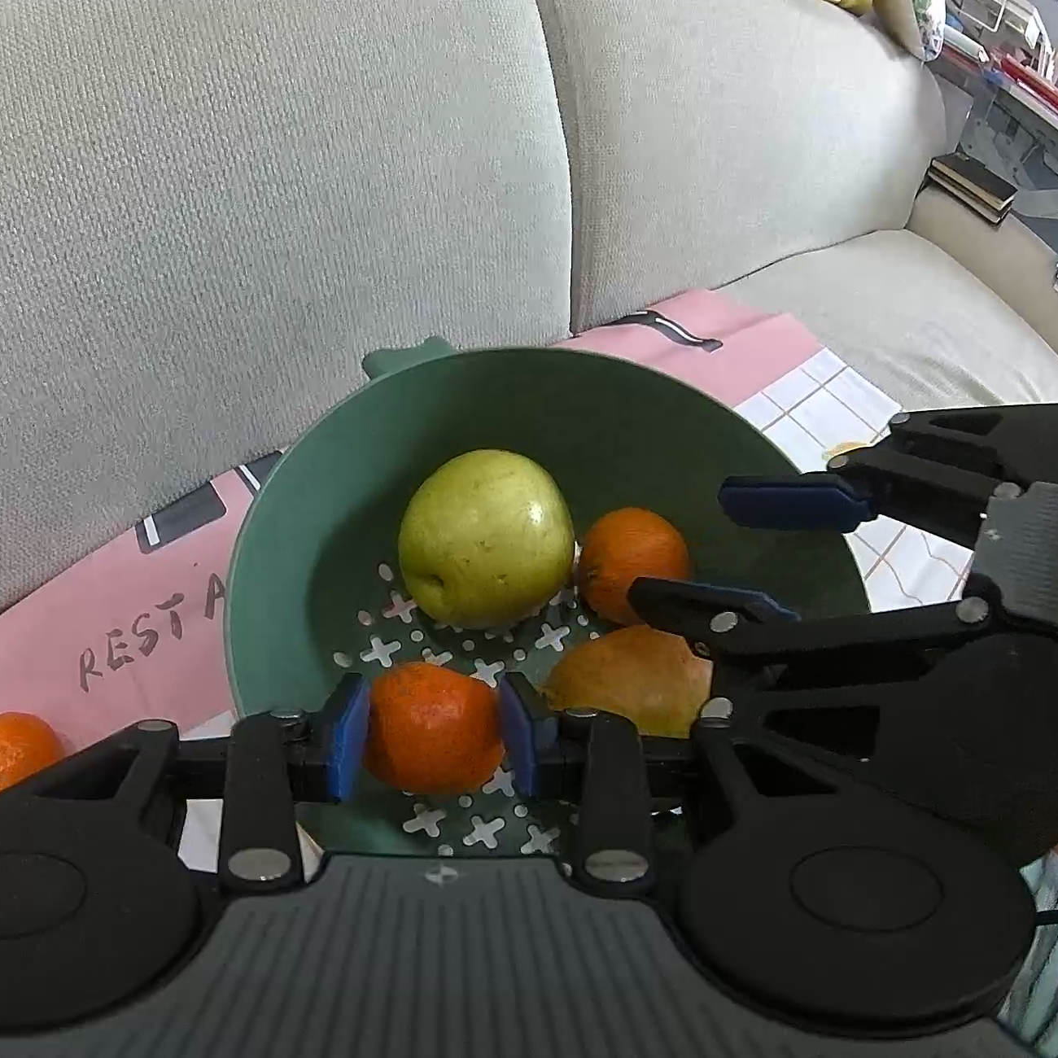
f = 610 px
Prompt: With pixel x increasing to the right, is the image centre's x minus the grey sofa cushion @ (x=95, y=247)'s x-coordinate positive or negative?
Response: positive

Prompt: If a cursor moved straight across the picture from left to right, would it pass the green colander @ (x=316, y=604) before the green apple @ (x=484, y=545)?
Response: yes

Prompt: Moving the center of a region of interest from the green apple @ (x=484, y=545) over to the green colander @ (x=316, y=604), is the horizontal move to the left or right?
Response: left

